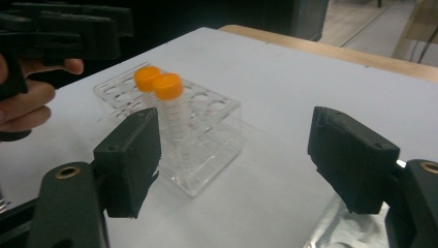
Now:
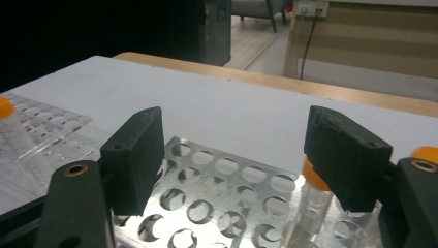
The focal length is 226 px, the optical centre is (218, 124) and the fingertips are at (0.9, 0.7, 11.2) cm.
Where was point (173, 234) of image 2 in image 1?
out of view
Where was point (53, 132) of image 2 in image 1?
[202, 116]
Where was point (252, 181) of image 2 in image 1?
out of view
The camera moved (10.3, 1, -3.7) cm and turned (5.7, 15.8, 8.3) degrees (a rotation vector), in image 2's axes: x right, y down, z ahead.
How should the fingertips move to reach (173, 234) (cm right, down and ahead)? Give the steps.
Match in image 1: out of view, so can't triangulate
Depth by eye ~ 14.1 cm
Right of the camera = (x - centre x) * depth / focal length = (173 - 218) * 14.1 / 226 = -2.8 cm
Down from the camera = (y - centre y) * depth / focal length = (234 - 124) * 14.1 / 226 = 6.9 cm
From the fingertips = (right, down, depth) - fingertips = (-2.8, 6.9, 14.1) - (0.9, 0.7, 11.2) = (-3.7, 6.2, 2.9) cm
Between the fingers? no
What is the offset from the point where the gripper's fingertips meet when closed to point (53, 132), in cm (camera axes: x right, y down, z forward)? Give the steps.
Match in image 1: (202, 116)
Lens distortion: small
With the camera's turn undone = (202, 116) rotated by (-5.7, -15.8, -8.3) degrees = (137, 146)
Parallax in x = 137 - 53 = 84 px
Pixels from centre = 137 - 218 = -81 px
Depth = (focal length * move right - pixels from centre * move ahead) / parallax = (226 * 10.3 - (-81) * (-3.7)) / 84 = (2327.8 - 299.7) / 84 = 2028.1 / 84 = 24.1 cm
Right of the camera ~ -17.9 cm
Down from the camera ~ 1.0 cm
From the fingertips = (right, down, depth) - fingertips = (-17.9, 1.0, 24.1) - (0.9, 0.7, 11.2) = (-18.8, 0.3, 12.9) cm
Between the fingers? no
